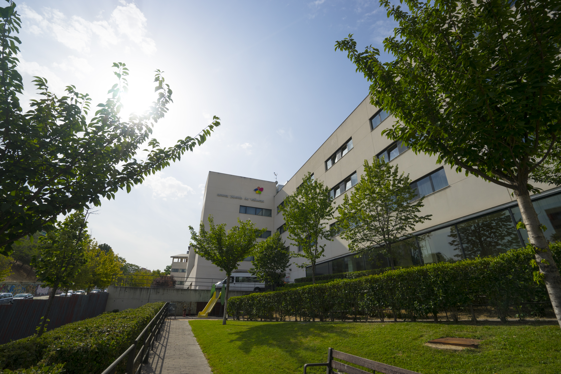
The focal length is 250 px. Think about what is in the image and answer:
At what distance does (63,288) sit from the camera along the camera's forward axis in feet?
64.1

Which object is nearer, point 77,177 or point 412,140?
point 77,177

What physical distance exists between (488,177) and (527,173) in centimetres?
57

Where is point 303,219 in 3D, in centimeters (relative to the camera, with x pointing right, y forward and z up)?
(152, 1706, -216)

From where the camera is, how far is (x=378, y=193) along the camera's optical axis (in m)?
12.9

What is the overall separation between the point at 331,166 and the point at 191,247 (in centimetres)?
2844

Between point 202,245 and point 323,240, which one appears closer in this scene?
point 202,245

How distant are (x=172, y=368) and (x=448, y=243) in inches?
496

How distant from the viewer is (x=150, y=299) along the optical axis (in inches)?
947

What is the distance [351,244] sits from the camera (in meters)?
13.6

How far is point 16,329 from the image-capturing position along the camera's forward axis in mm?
10297

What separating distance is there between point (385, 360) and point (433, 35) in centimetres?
707

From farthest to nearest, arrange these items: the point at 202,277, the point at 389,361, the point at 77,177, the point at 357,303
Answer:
the point at 202,277 > the point at 357,303 > the point at 389,361 > the point at 77,177

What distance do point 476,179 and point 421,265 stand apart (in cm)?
462

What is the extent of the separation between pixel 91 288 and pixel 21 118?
39.7 m

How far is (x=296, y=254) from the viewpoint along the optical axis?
59.5ft

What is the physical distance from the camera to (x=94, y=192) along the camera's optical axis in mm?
4184

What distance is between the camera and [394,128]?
6.75 metres

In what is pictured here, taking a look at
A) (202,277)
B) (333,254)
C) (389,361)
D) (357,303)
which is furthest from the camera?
(202,277)

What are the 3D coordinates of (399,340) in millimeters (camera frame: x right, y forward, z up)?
(3123, 6676, -4038)

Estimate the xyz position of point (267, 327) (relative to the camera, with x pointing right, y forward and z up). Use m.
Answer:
(-0.63, 12.25, -6.80)

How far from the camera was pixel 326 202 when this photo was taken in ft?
58.7

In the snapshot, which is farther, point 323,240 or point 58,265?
point 323,240
